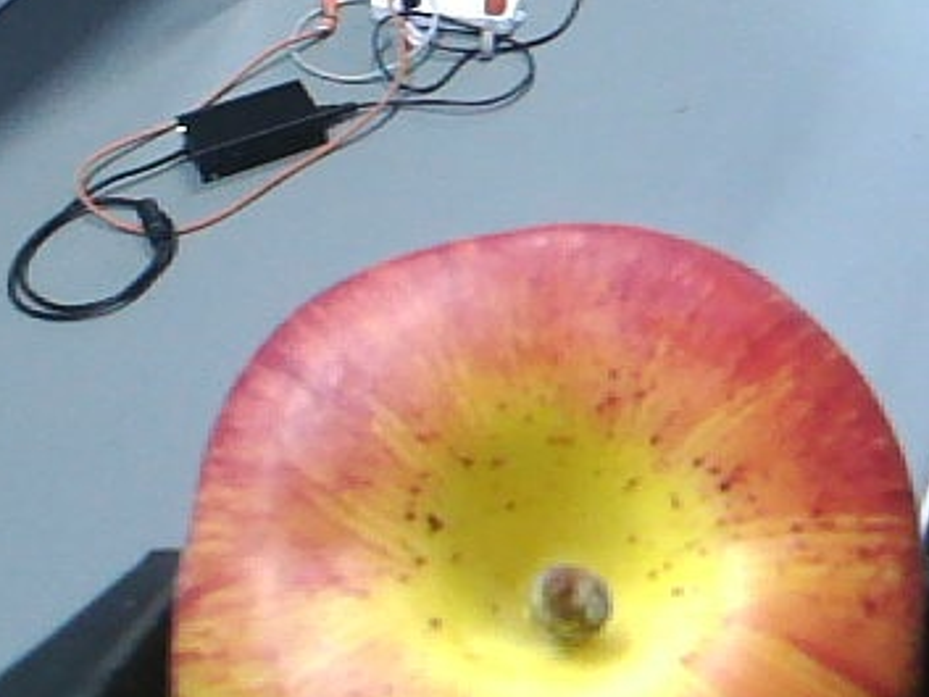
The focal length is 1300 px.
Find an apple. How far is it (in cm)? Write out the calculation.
Position in the image: (548, 622)
Edge pixels: (178, 615), (923, 603)
Span in the image = √((923 − 178)² + (615 − 603)²) = 745 px
Actual span ≈ 5.8 cm
Depth = focal length × actual span / span in the image = 1300 × 5.8 / 745 = 10.1 cm
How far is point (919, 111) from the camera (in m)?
1.79
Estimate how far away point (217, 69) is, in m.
1.85
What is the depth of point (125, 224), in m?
1.64
